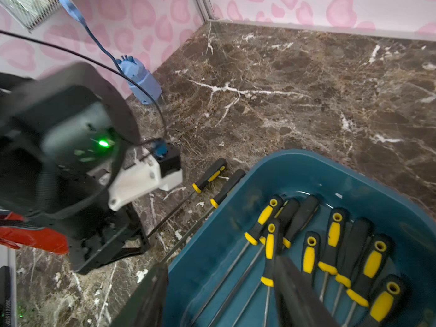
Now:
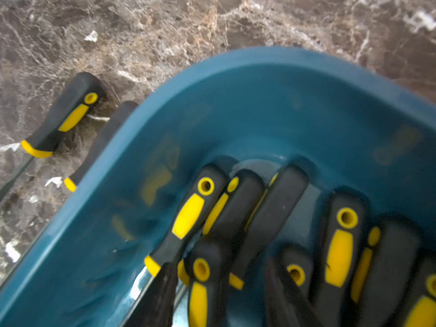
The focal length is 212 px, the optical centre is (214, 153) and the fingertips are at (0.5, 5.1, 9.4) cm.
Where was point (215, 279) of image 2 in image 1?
[277, 232]
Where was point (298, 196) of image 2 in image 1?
[315, 206]
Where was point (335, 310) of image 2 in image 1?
[333, 257]
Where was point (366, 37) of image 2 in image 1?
[351, 145]
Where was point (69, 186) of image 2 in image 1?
[212, 202]
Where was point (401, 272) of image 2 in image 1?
[361, 238]
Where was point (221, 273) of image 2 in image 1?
[279, 230]
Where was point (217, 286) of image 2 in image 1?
[278, 235]
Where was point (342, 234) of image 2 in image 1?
[335, 223]
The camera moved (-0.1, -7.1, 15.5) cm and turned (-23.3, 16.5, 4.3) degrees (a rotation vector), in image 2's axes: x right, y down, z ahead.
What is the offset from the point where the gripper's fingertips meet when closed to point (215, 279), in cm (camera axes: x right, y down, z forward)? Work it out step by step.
Same point in image 1: (277, 232)
Lens distortion: small
Corrected for the turn = (277, 232) rotated by (23.3, -16.5, -4.3) degrees = (214, 138)
Parallax in y = 138 - 279 = -141 px
Pixels from centre = 138 - 153 = -15 px
Depth = (focal length * move down - pixels from centre * move ahead) / parallax = (212 * (-7.1) - (-15) * 15.5) / (-141) = (-1505.2 - (-232.5)) / (-141) = -1272.7 / (-141) = 9.0 cm
Right of the camera: about 0.1 cm
Down from the camera: about 5.0 cm
From the fingertips = (right, down, depth) - fingertips = (0.1, 5.0, 9.0) - (0.5, 5.1, 9.4) = (-0.4, -0.1, -0.4) cm
Is that point where the fingertips would close? yes
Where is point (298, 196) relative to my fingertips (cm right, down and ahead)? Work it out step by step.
Same point in image 1: (315, 206)
Lens distortion: small
Corrected for the turn = (315, 206) rotated by (23.3, -16.5, -4.3) degrees = (246, 112)
Parallax in y = 112 - 196 = -84 px
Pixels from centre = 112 - 153 = -41 px
Depth = (focal length * move down - pixels from centre * move ahead) / parallax = (212 * (-7.1) - (-41) * 15.5) / (-84) = (-1505.2 - (-635.5)) / (-84) = -869.7 / (-84) = 10.4 cm
Right of the camera: about 4.1 cm
Down from the camera: about 1.9 cm
From the fingertips = (right, down, depth) - fingertips = (4.1, 1.9, 10.4) - (0.5, 5.1, 9.4) = (3.6, -3.2, 1.0) cm
Is that point where the fingertips would close? no
